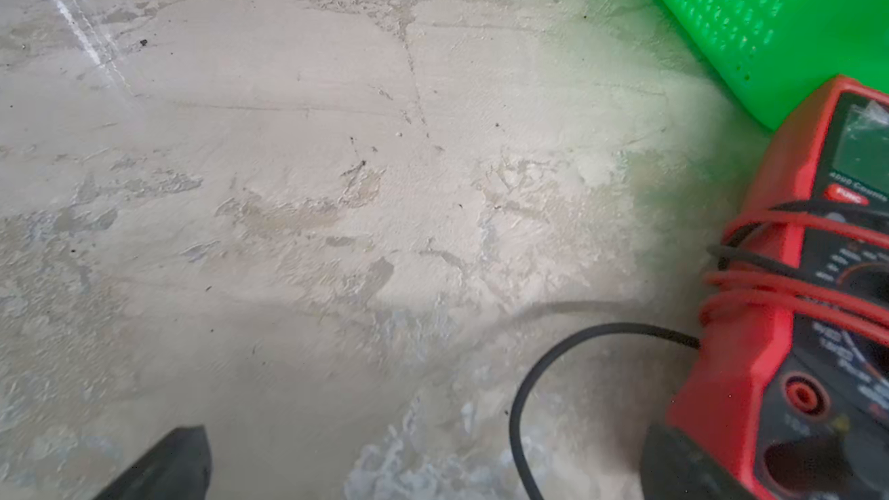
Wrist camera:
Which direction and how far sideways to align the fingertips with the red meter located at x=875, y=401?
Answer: For the red meter located at x=875, y=401: 0.111m right.
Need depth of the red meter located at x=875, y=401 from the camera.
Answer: The depth is 0.112m.
